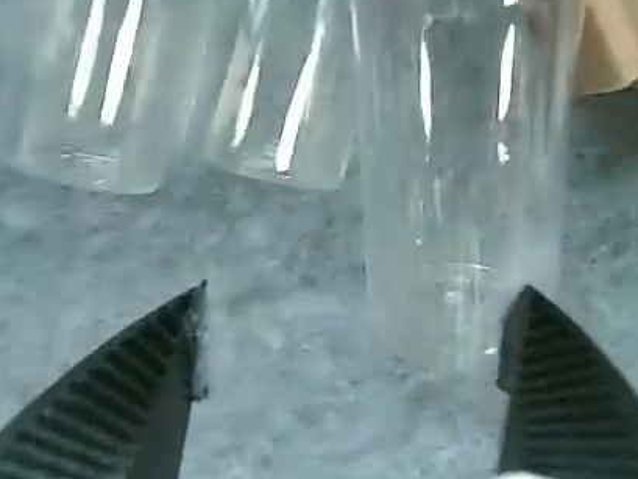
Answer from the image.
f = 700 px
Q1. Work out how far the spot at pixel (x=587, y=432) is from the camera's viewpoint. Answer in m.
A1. Approx. 0.093 metres

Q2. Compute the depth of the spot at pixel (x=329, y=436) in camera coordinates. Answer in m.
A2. Approx. 0.197 metres

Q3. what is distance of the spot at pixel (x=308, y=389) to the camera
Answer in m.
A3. Approx. 0.195 metres

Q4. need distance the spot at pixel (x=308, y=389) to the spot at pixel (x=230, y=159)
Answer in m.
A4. Approx. 0.066 metres

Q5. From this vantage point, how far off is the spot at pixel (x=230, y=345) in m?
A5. Approx. 0.194 metres

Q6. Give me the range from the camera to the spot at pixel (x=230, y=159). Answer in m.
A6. Approx. 0.186 metres

